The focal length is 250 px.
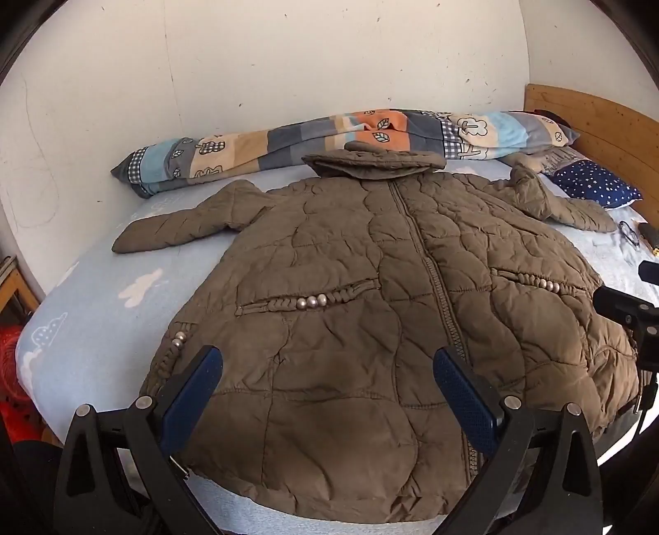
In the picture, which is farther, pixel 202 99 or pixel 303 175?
pixel 202 99

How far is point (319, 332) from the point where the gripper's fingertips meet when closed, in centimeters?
7.3

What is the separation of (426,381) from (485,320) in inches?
2.99

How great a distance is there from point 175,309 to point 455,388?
32.2cm

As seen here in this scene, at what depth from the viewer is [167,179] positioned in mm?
715

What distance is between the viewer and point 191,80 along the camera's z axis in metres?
0.858

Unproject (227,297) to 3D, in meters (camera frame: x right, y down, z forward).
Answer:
(-0.099, 0.023, 0.238)

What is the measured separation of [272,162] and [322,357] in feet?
2.341

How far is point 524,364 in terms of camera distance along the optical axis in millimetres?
138

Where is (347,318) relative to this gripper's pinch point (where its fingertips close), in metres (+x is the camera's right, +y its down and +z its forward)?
(0.018, 0.002, 0.081)

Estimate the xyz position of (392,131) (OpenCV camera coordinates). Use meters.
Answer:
(0.204, -0.444, 0.680)

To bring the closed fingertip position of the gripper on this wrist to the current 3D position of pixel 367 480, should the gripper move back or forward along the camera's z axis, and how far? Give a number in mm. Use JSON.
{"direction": "back", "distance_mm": 21}

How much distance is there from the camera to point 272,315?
218 mm

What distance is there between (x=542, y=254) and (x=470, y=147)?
602 mm

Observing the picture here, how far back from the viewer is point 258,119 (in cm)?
103.7

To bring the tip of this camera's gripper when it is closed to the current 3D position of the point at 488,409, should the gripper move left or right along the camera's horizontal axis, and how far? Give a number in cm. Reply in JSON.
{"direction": "right", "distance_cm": 5.1}

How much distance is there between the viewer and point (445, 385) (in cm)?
9.2

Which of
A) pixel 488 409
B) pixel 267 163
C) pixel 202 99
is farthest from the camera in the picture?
pixel 202 99

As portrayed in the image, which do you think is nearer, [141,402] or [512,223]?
[141,402]

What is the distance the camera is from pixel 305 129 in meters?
0.713

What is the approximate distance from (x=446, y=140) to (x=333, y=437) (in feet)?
2.728

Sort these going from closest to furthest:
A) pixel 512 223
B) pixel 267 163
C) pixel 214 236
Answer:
pixel 512 223 → pixel 214 236 → pixel 267 163

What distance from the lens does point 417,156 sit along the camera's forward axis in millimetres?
463

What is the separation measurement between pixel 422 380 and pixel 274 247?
8.81 inches

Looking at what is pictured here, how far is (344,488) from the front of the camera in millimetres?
108

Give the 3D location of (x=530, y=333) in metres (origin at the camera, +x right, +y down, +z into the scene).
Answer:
(0.165, 0.048, 0.153)

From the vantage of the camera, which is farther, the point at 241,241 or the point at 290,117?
the point at 290,117
